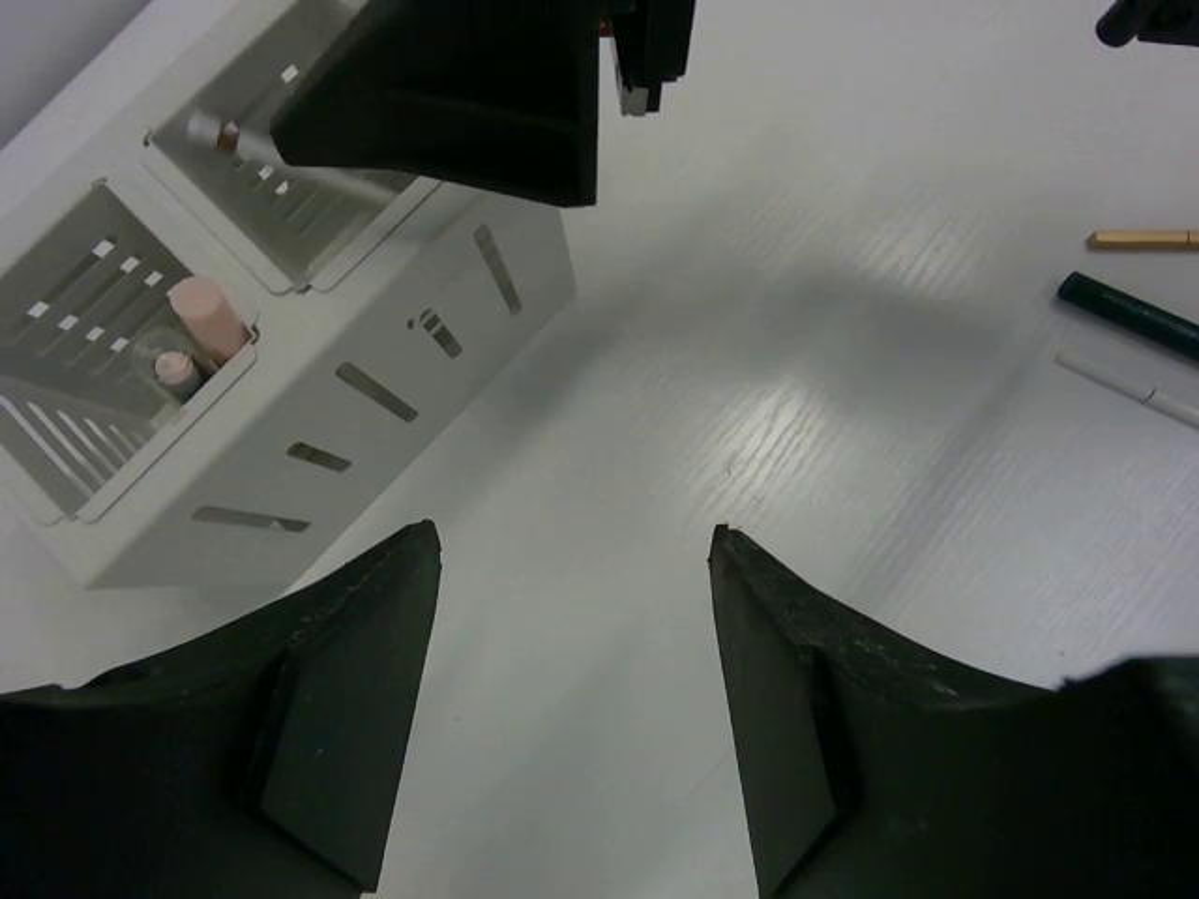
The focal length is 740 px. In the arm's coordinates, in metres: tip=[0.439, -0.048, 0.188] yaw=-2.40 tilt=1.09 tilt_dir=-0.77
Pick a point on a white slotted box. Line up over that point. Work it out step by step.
White slotted box: at (384, 313)
Where the gripper would land: (637, 577)
Offset right in the picture ≈ -0.068 m
Offset up in the picture ≈ 0.076 m
Picture right, in the arm's axes = (cos(yaw), sin(yaw)) = (cos(-2.40), sin(-2.40)) = (-0.737, -0.675)
Picture up, in the arm's axes = (-sin(yaw), cos(yaw)) = (0.675, -0.737)
Move = offset right × picture right + offset up × picture up = -0.068 × (-0.737, -0.675) + 0.076 × (0.675, -0.737) = (0.101, -0.010) m
New position = tip + move = (0.439, -0.048) + (0.101, -0.010) = (0.540, -0.058) m
Distance to move = √(0.101² + (-0.010)²) = 0.101 m
Lined up to begin with (within 0.02 m)? 0.101 ≥ 0.02, so no
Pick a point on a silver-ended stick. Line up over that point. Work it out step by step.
Silver-ended stick: at (210, 132)
Where the gripper would land: (637, 577)
Offset right in the picture ≈ -0.129 m
Offset up in the picture ≈ 0.141 m
Picture right, in the arm's axes = (cos(yaw), sin(yaw)) = (cos(-2.40), sin(-2.40)) = (-0.737, -0.675)
Picture up, in the arm's axes = (-sin(yaw), cos(yaw)) = (0.675, -0.737)
Move = offset right × picture right + offset up × picture up = -0.129 × (-0.737, -0.675) + 0.141 × (0.675, -0.737) = (0.190, -0.017) m
New position = tip + move = (0.439, -0.048) + (0.190, -0.017) = (0.629, -0.065) m
Distance to move = √(0.190² + (-0.017)²) = 0.191 m
Lined up to begin with (within 0.02 m)? 0.191 ≥ 0.02, so no
